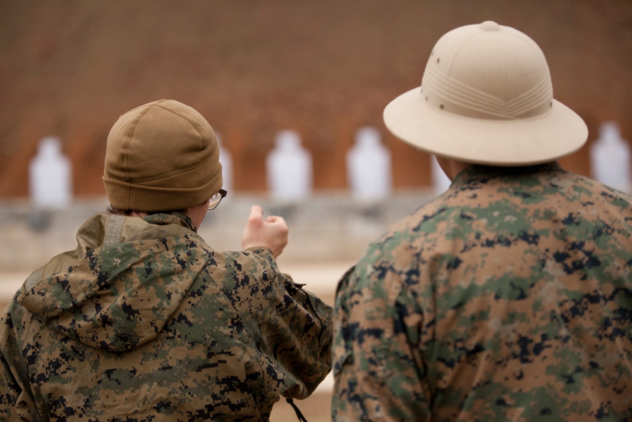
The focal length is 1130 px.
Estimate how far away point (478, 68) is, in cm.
170.4
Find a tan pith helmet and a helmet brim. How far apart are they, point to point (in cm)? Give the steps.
Tan pith helmet: pixel (486, 102), depth: about 171.7 cm
Helmet brim: pixel (486, 133), depth: about 170.4 cm
Difference in the image plane: about 4.7 cm
Depth difference = 171.7 - 170.4 = 1.3 cm
Distance = sqrt(difference in the image plane^2 + depth difference^2) = sqrt(4.7^2 + 1.3^2) = 4.9 cm
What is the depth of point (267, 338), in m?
1.967
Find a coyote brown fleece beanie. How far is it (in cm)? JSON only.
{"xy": [161, 159], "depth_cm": 191.8}
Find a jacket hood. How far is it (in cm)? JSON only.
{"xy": [117, 279], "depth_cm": 186.9}
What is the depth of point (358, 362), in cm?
162.4
